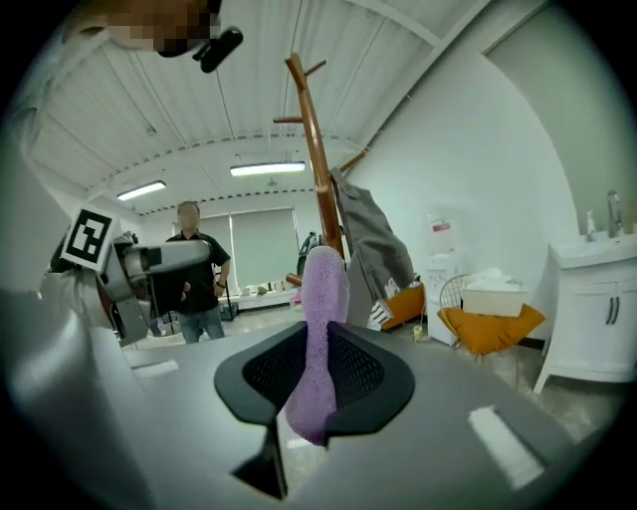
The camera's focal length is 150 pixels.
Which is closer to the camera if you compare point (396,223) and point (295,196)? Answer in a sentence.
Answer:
The nearer one is point (396,223).
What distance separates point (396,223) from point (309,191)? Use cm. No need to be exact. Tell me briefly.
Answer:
About 266 cm.
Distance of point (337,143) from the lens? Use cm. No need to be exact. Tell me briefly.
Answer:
Roughly 208 cm.
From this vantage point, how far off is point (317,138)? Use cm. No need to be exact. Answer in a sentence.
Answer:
It's 27 cm away.
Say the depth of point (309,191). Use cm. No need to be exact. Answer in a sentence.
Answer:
I'd estimate 389 cm.
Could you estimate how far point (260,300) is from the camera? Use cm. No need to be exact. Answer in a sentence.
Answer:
It's about 315 cm away.
